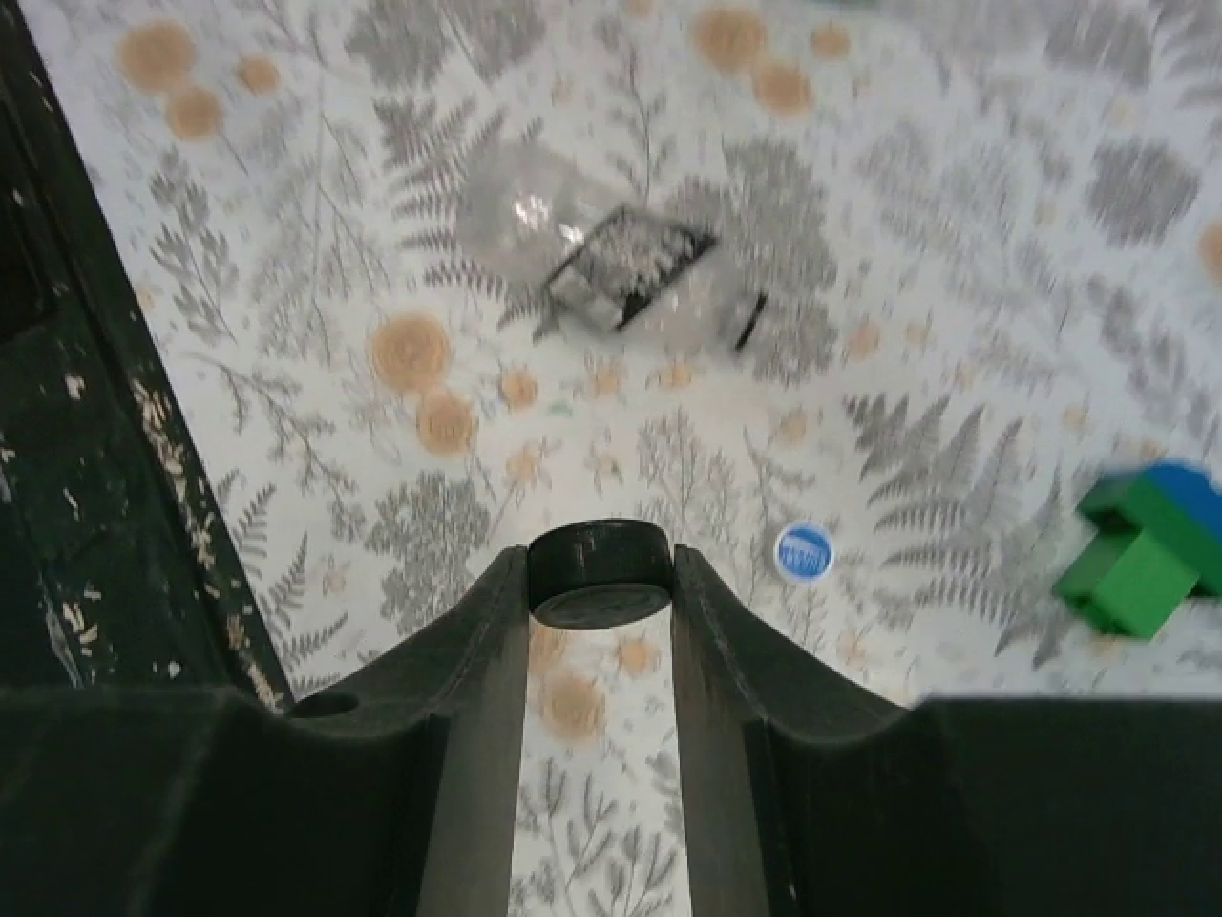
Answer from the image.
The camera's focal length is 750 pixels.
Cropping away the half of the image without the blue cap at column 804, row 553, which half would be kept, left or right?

right

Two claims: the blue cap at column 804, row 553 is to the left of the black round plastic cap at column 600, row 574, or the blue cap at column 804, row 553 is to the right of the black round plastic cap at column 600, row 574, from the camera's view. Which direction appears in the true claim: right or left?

right

